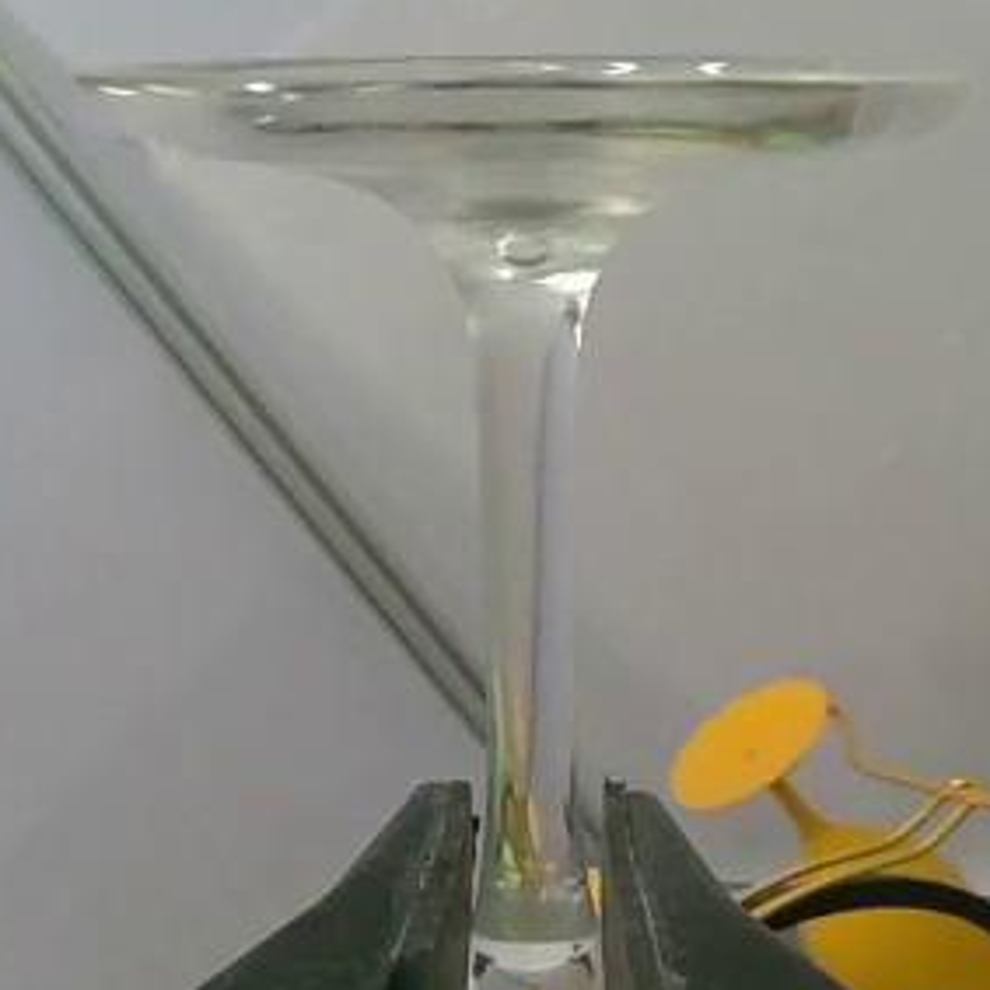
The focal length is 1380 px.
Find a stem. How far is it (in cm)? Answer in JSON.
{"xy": [522, 320], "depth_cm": 11.0}
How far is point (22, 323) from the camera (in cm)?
82.7
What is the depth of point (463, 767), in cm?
99.3
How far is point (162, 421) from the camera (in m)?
0.877
